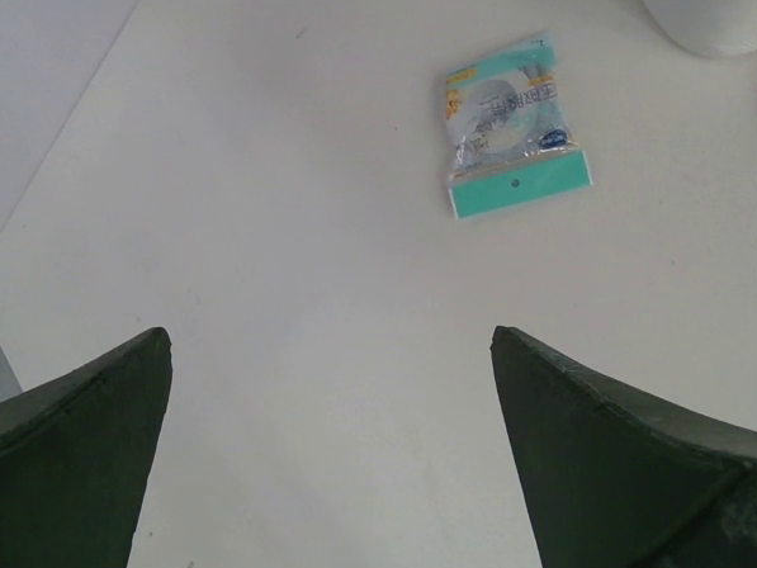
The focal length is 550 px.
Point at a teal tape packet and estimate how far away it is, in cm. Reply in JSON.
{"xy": [511, 127], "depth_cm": 31.3}
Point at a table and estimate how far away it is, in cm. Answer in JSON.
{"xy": [330, 337], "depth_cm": 38.4}
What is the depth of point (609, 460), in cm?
8.6
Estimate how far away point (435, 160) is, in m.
0.352
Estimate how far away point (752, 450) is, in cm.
6.7
